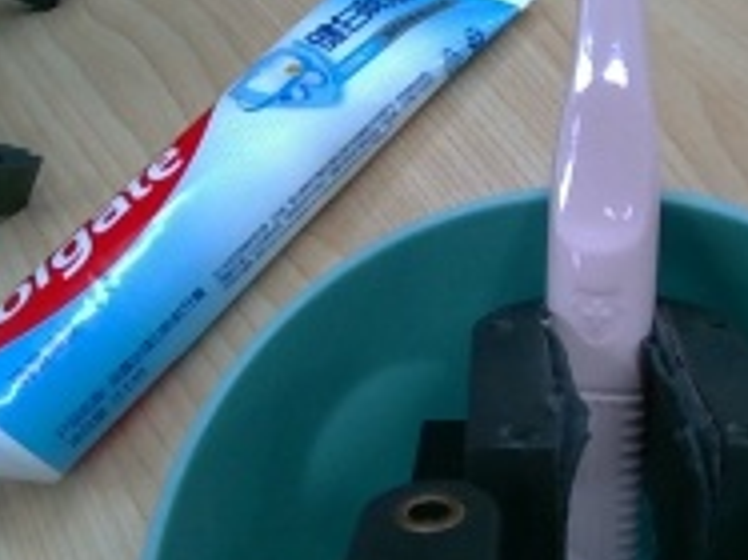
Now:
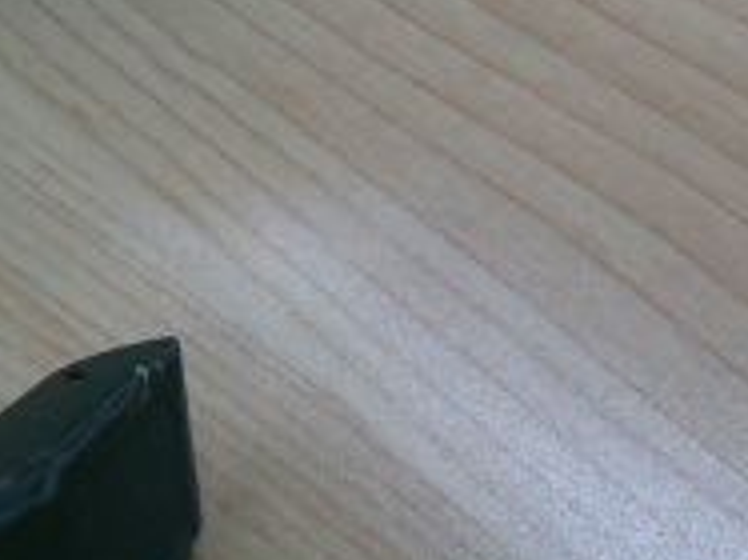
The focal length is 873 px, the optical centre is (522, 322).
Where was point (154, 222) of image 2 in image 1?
out of view
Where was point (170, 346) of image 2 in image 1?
on the gripper
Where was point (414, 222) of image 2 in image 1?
out of view
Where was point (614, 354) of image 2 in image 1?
out of view
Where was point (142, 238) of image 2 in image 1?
out of view
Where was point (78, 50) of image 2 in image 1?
out of view
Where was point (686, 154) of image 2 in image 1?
out of view
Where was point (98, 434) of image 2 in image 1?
on the gripper
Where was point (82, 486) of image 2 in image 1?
on the gripper
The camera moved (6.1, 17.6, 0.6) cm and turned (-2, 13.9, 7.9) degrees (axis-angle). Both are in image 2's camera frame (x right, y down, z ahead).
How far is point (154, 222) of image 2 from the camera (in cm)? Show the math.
Same point in image 1: out of view, so can't triangulate
Estimated depth ≈ 11.7 cm
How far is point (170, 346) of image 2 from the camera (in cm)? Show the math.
Same point in image 1: it moves with the camera, so can't triangulate
Estimated depth ≈ 8.3 cm
